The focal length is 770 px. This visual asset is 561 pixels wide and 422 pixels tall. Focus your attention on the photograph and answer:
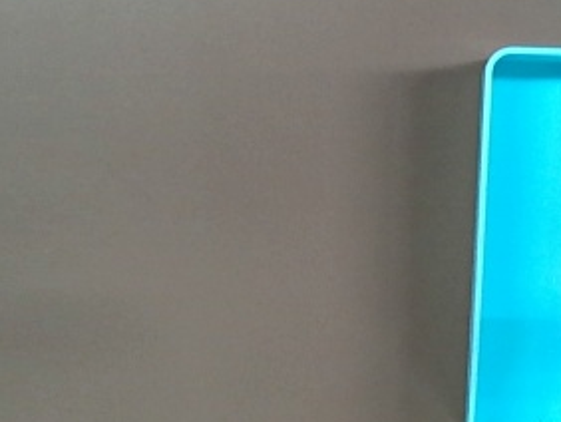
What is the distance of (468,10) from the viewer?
19.48 inches

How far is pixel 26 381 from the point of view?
2.016 feet

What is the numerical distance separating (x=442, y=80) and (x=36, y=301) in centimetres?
33.5

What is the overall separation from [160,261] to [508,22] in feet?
0.973

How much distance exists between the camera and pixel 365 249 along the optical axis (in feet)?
1.799

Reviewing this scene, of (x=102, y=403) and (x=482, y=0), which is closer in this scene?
(x=482, y=0)

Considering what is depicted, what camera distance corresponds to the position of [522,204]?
1.712 feet

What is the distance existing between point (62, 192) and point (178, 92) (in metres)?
0.111

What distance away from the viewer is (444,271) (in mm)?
544

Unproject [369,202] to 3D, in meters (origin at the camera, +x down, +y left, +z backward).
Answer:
(-0.006, -0.063, -0.539)

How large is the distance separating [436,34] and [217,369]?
0.291m

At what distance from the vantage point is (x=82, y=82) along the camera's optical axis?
0.549 meters

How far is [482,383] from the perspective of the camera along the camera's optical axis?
55.8 cm

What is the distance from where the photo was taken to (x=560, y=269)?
529 millimetres

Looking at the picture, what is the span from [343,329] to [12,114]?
275 millimetres

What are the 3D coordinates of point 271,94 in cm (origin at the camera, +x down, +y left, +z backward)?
(-7.9, 0.5, -52.9)

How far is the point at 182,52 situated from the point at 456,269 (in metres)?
0.242

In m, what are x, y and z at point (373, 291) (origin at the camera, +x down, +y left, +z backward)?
(0.058, -0.068, -0.555)

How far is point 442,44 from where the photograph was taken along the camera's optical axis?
503 mm
